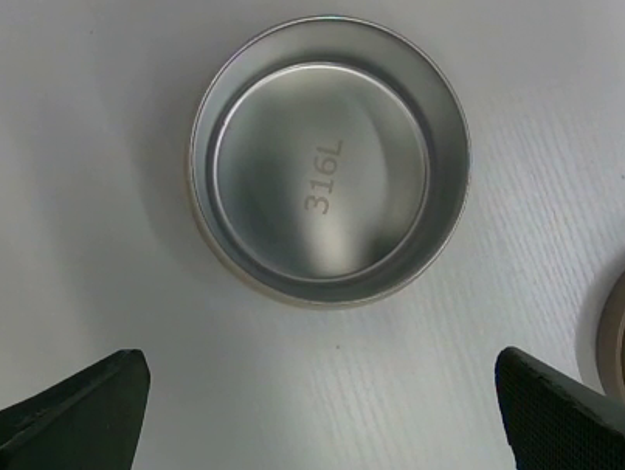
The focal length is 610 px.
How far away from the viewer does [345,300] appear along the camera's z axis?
0.248 meters

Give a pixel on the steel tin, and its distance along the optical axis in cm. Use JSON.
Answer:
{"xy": [331, 163], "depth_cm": 28.0}

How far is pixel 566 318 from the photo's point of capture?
0.294 m

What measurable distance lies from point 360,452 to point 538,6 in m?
0.227

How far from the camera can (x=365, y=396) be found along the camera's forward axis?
0.945 feet

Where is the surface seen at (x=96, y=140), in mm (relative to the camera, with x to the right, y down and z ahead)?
(-98, -42, 278)

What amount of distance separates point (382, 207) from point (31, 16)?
17.8 cm

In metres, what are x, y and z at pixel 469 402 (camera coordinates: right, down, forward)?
(0.077, 0.082, 0.292)

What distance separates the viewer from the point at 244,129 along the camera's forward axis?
275mm

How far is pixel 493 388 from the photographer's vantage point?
0.292m

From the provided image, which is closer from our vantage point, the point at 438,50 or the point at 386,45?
the point at 386,45

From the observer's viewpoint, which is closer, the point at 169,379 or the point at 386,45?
the point at 386,45

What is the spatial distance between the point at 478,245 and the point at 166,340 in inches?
6.08

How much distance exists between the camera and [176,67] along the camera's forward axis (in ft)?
0.919

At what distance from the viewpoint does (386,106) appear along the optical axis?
0.279 meters

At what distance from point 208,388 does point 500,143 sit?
0.180 meters

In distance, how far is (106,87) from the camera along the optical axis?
0.278 metres

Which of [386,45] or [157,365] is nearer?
[386,45]
